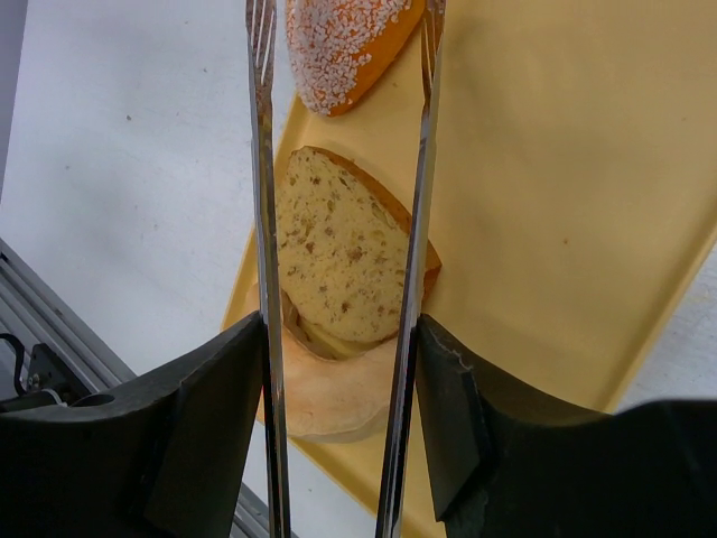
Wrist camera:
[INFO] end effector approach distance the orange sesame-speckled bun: 5.3 inches
